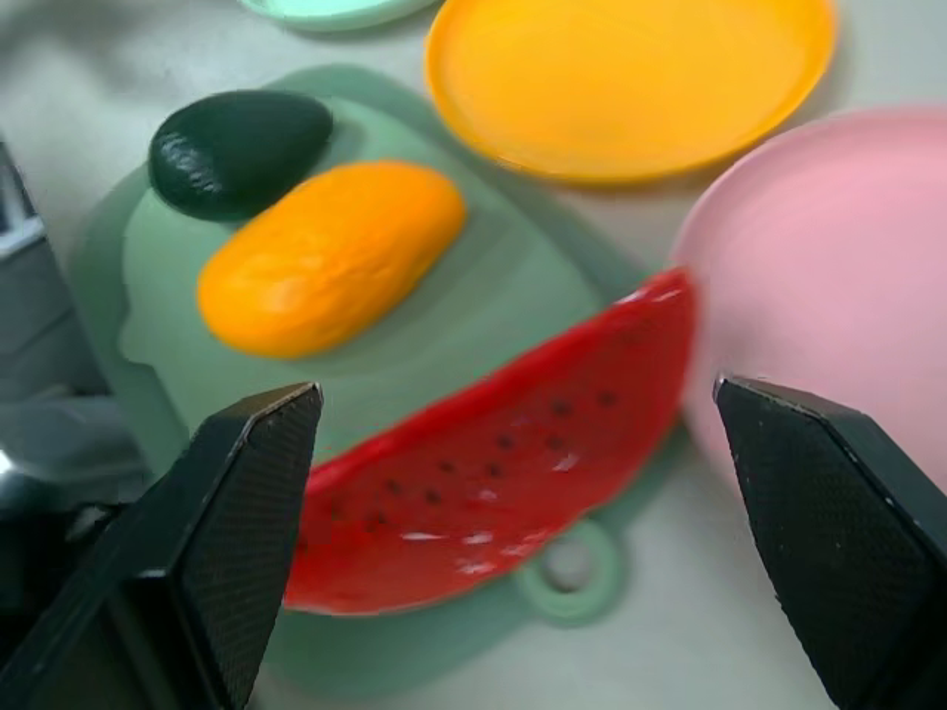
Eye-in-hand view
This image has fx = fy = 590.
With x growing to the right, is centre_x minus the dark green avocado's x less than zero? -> No
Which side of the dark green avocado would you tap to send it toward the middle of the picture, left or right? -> Left
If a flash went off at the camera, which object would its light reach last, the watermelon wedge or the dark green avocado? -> The dark green avocado
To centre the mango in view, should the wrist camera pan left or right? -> Left
